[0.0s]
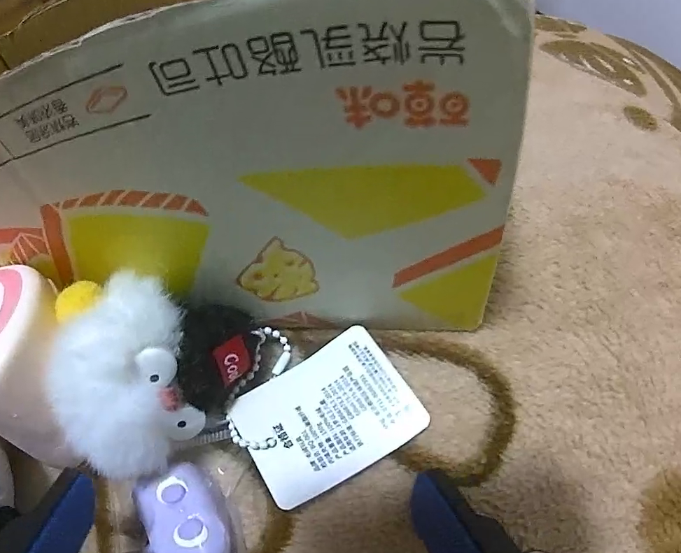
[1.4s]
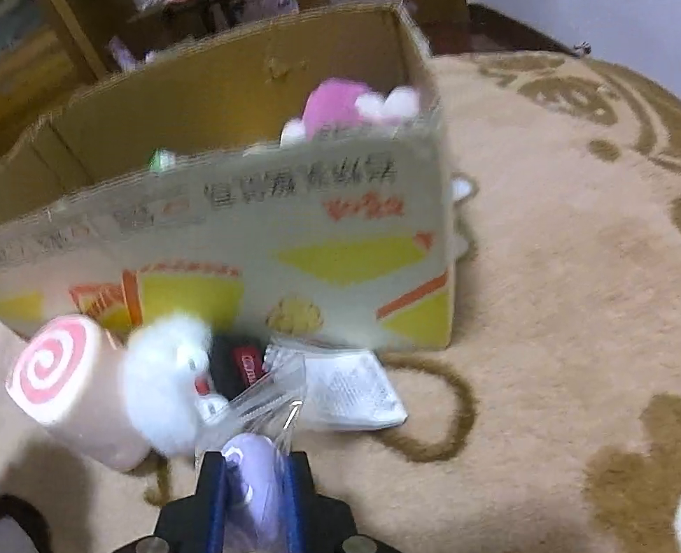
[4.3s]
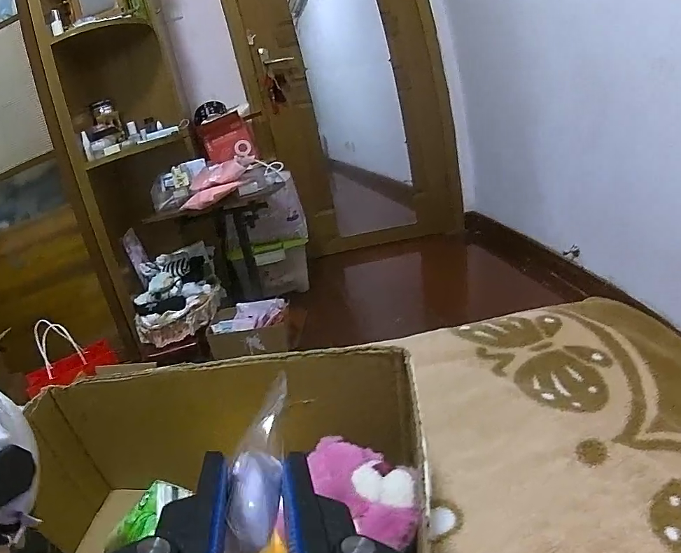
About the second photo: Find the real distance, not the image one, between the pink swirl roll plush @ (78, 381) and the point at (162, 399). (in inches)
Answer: Estimated: 1.4 in.
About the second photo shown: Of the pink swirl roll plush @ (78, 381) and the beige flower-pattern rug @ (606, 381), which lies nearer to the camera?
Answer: The nearer one is the pink swirl roll plush.
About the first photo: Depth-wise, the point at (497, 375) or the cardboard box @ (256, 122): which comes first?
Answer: Pretty sure it's the cardboard box @ (256, 122).
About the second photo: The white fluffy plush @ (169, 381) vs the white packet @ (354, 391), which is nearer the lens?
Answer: The white fluffy plush, it seems.
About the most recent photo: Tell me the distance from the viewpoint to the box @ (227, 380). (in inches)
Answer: The depth is 9.2 in.
